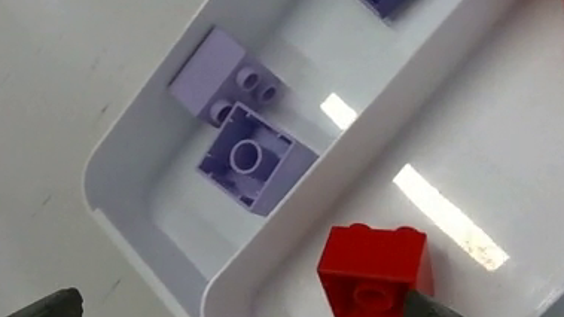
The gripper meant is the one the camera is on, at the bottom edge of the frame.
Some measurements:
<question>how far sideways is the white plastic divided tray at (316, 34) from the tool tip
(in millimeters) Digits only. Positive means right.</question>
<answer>27</answer>
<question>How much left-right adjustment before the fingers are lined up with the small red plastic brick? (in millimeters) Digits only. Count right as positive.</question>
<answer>40</answer>
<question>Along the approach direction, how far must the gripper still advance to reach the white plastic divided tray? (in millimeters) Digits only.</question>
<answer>134</answer>
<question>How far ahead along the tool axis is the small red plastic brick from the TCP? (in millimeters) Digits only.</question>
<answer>24</answer>
